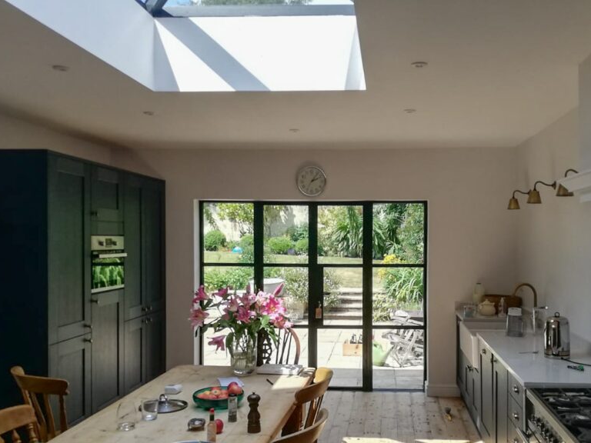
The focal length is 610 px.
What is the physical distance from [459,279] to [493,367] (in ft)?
6.77

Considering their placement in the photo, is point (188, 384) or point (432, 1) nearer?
point (432, 1)

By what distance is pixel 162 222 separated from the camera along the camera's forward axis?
634 cm

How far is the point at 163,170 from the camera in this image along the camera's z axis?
21.0 feet

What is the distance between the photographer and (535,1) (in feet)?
7.79

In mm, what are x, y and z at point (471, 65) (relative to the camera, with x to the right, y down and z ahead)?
(929, -824, 3229)

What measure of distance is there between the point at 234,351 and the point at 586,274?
94.2 inches

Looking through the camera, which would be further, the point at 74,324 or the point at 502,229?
the point at 502,229

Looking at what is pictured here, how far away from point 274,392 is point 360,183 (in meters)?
3.37

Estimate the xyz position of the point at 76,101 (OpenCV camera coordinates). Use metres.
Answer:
(-1.48, -0.81, 4.06)

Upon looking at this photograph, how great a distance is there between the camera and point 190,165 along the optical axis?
6405 millimetres

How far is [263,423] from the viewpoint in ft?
9.29

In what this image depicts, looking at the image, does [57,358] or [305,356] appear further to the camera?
[305,356]

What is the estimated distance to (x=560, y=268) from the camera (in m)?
4.70

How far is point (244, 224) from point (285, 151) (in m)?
0.92

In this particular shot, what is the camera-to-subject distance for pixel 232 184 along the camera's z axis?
21.0 ft

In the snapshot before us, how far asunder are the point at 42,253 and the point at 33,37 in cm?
172

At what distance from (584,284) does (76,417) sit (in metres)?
3.70

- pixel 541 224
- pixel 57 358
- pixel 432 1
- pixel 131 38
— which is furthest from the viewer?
pixel 541 224

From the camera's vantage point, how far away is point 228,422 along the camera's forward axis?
9.31 feet

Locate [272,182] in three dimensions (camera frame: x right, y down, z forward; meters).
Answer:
(-0.24, -0.41, 6.37)

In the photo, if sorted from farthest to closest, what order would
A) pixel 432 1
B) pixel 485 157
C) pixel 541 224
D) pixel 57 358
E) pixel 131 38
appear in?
pixel 485 157, pixel 541 224, pixel 57 358, pixel 131 38, pixel 432 1

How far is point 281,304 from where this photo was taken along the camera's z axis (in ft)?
12.3
